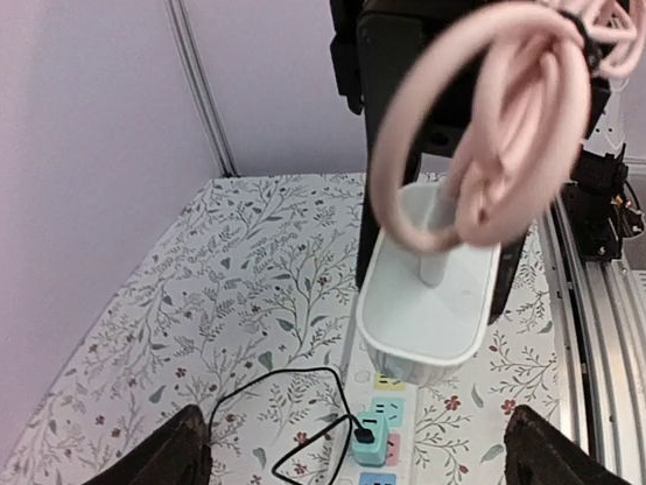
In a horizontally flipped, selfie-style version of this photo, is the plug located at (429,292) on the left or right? left
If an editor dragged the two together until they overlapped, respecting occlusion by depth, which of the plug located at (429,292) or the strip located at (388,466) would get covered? the strip
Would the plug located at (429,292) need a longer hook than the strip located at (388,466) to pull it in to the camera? no
